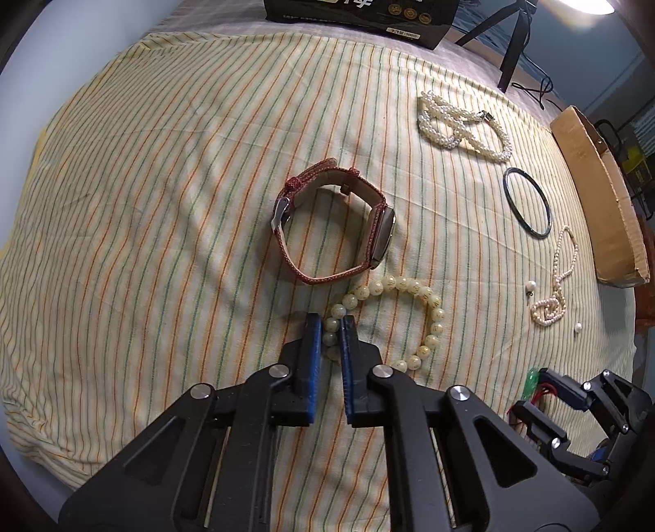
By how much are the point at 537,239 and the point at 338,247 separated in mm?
175

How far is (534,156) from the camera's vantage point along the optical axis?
0.647ft

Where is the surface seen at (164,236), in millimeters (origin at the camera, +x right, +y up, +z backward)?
(-90, 12, -118)

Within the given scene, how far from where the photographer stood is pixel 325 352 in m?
0.119

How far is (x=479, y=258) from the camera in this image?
14.5cm

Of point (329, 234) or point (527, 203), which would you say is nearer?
point (329, 234)

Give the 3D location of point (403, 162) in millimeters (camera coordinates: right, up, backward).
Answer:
(50, 64, -155)

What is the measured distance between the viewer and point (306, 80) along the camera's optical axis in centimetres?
16.5

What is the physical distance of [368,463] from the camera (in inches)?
4.08

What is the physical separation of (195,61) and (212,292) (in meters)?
0.216

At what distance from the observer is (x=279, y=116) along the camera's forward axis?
15.0 cm

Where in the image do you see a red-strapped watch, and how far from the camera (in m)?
(383, 237), 0.117 m

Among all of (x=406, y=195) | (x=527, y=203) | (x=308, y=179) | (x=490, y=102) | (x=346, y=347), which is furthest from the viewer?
(x=490, y=102)

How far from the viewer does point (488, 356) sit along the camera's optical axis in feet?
0.421

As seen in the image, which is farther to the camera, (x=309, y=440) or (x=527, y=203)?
(x=527, y=203)

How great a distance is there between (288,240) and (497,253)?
0.140m

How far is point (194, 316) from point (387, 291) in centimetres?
10.1

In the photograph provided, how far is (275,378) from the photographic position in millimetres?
74

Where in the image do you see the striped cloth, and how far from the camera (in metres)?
(164, 205), 0.122 metres

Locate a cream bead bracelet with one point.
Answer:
(426, 299)
